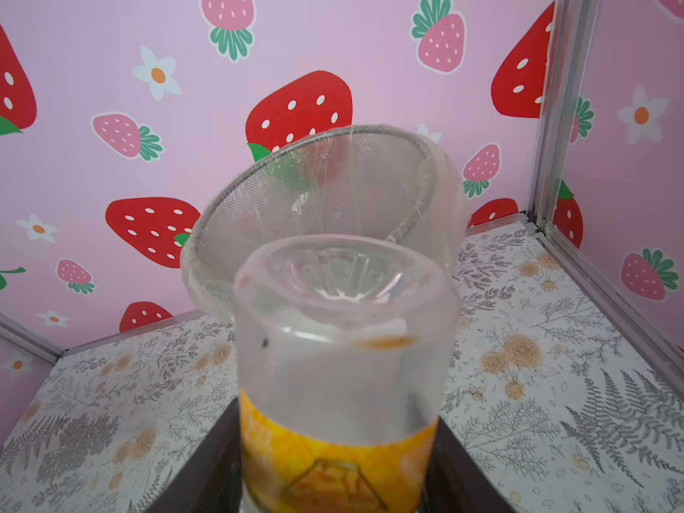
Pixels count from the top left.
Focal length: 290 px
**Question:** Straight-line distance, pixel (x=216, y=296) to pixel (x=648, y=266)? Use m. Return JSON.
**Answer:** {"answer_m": 0.541}

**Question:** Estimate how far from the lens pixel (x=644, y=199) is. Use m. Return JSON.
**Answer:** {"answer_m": 0.381}

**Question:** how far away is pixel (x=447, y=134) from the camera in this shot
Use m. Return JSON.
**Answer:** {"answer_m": 0.488}

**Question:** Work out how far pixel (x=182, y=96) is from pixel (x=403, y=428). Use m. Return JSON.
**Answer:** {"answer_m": 0.499}

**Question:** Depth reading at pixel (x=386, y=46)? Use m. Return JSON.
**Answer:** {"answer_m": 0.400}

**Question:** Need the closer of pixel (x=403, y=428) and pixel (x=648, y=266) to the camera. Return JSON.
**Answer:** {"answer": "pixel (x=403, y=428)"}

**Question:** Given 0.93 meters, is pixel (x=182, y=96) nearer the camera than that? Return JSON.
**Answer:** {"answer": true}

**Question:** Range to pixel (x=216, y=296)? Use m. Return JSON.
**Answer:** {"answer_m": 0.230}

